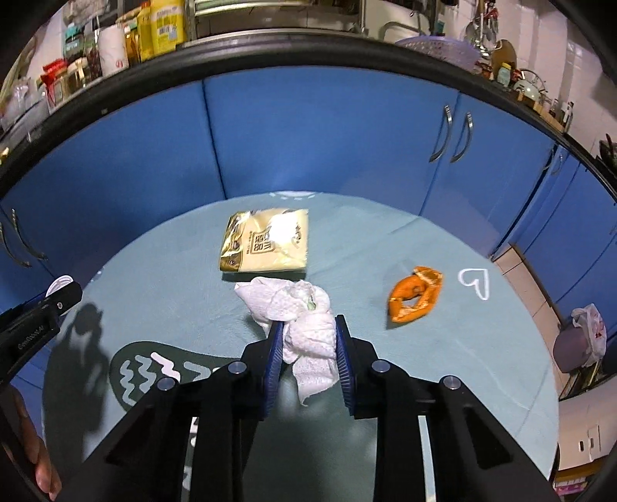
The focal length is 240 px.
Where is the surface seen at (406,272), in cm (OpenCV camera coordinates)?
(9.2, 0.9, 21.0)

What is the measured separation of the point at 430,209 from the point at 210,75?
18.72 inches

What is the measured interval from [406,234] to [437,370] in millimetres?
147

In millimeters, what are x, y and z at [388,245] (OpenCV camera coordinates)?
(82, -17, 232)

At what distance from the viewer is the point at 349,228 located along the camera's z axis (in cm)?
24.6

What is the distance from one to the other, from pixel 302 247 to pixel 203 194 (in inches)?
6.68

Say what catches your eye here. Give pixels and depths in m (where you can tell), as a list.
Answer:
- orange wrapper (414, 298): 0.190 m
- crumpled white paper towel (304, 309): 0.118 m
- gold foil packet (267, 243): 0.193 m
- white bag (595, 331)

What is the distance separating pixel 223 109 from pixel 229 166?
0.07 metres

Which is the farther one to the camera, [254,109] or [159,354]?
[254,109]

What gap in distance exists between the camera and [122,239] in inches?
10.31

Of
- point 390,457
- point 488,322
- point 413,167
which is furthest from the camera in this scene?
point 413,167

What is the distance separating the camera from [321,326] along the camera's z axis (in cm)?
11.2

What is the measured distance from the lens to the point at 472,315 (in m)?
0.18

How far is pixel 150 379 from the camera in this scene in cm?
13.9

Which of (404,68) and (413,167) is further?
(413,167)

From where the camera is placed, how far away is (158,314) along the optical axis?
0.577 ft

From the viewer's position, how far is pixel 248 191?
0.29m

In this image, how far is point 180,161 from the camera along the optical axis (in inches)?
8.88
